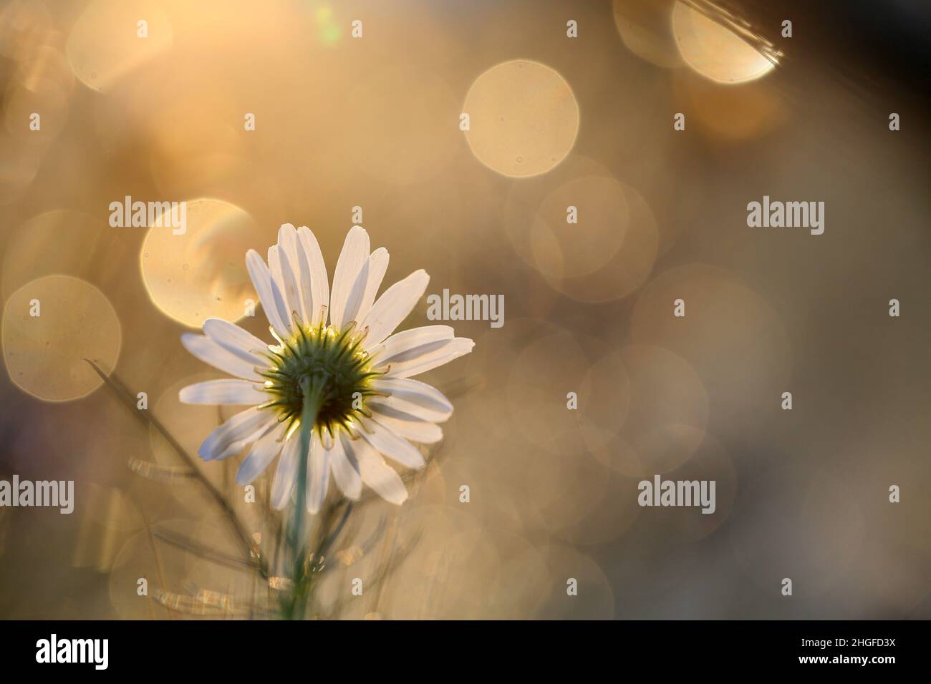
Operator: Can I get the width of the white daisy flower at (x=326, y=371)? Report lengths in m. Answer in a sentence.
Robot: The white daisy flower at (x=326, y=371) is roughly 0.033 meters across.
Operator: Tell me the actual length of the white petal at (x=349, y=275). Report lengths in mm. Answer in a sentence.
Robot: The actual length of the white petal at (x=349, y=275) is close to 12 millimeters.
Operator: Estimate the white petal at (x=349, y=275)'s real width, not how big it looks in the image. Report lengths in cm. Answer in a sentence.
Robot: The real-world width of the white petal at (x=349, y=275) is close to 0.4 centimeters.
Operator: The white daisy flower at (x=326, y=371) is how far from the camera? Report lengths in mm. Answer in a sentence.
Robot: In this image, the depth of the white daisy flower at (x=326, y=371) is roughly 73 millimeters.
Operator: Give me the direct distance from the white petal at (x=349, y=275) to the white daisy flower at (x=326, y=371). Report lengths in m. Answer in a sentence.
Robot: As the crow flies, the white petal at (x=349, y=275) to the white daisy flower at (x=326, y=371) is 0.012 meters.
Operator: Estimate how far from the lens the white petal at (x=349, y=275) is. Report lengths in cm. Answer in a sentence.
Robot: The white petal at (x=349, y=275) appears at a camera distance of 7.2 centimeters.
